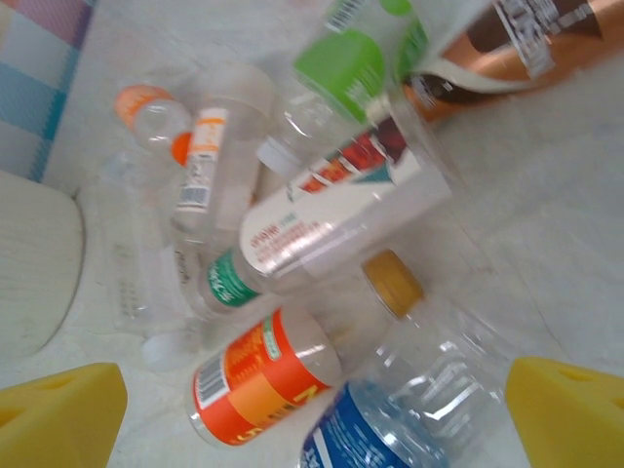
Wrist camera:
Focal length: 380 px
If you walked around to the far side and faced the camera, would the orange-label bottle seen at (256, 382) be on your left or right relative to the brown Nescafe bottle seen at (525, 44)?
a) left b) right
b
Tapping the brown Nescafe bottle seen at (525, 44) on its left side as the camera sees it: will that move the brown Nescafe bottle seen at (525, 44) away from the orange-label bottle seen at (256, 382)?
a) no b) yes
b
Which is safer from a crop that removes the bottom part of the photo, the orange-label bottle seen at (256, 382) or the brown Nescafe bottle seen at (525, 44)?
a) the orange-label bottle b) the brown Nescafe bottle
b
